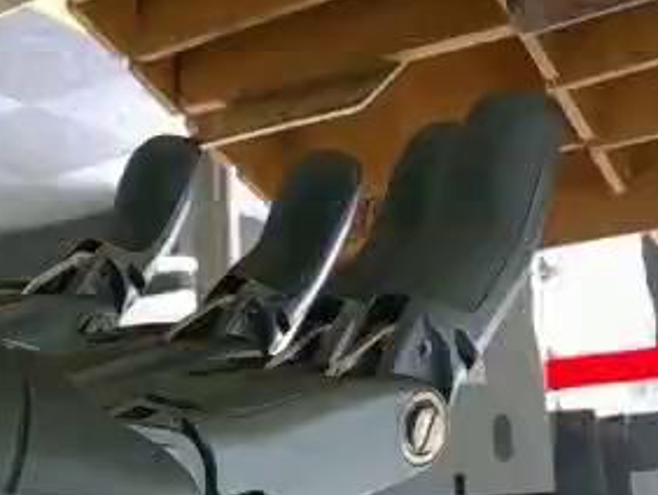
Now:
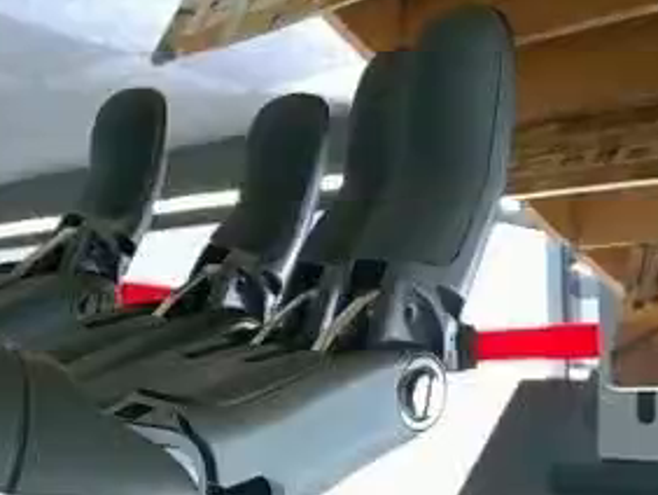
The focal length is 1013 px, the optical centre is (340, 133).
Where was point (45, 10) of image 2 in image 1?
out of view
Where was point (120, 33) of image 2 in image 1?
out of view
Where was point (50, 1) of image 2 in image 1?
out of view
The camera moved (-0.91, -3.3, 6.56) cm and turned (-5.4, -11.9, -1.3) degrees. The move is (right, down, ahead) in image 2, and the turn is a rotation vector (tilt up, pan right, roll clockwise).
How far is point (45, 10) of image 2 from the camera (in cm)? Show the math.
Same point in image 1: out of view, so can't triangulate
Depth by eye ~ 270.6 cm
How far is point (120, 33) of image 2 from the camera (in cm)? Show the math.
Same point in image 1: out of view, so can't triangulate
Depth by eye ~ 286.8 cm
